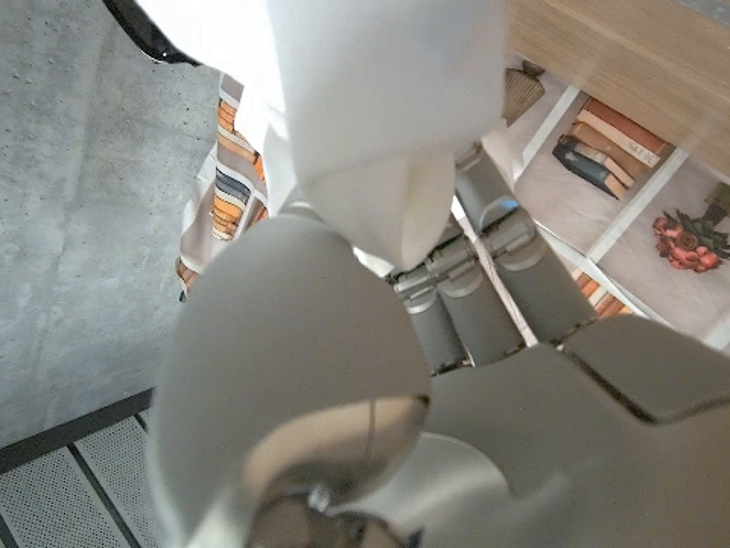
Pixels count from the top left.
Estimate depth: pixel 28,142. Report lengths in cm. 78.4 cm
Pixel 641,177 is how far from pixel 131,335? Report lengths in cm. 148.9 cm
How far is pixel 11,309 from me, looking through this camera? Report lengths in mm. 958 mm
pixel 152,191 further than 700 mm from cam yes
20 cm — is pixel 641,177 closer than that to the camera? no
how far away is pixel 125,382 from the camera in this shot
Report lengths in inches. 55.0 in
